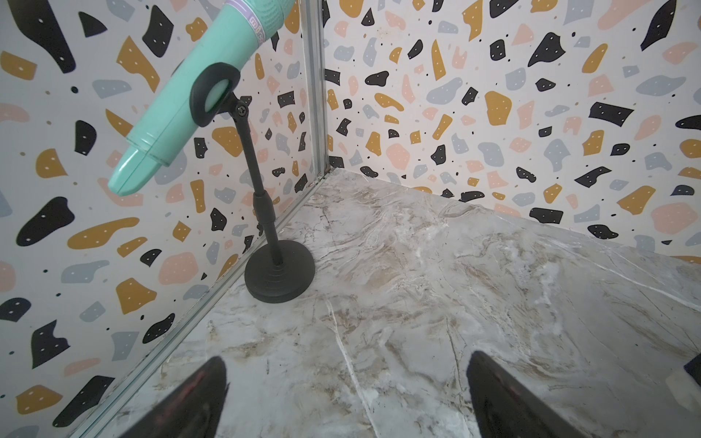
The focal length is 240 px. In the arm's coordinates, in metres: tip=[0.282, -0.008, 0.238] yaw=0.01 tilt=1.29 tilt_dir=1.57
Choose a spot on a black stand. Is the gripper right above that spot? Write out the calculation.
Black stand: at (278, 276)
Spot straight below the gripper: below the image
Error right in the image ≈ -0.099 m
Error up in the image ≈ 0.200 m
Image right, in the arm's axes = (cos(yaw), sin(yaw)) = (cos(0.01), sin(0.01)) = (1.000, 0.010)
Image up, in the arm's axes = (-sin(yaw), cos(yaw)) = (-0.010, 1.000)
Move = error right × image right + error up × image up = -0.099 × (1.000, 0.010) + 0.200 × (-0.010, 1.000) = (-0.101, 0.199) m
Target = tip + move = (0.282, -0.008) + (-0.101, 0.199) = (0.181, 0.191) m
Length of the move = √((-0.101)² + 0.199²) = 0.223 m
Lined up (within 0.02 m)? 0.223 ≥ 0.02, so no
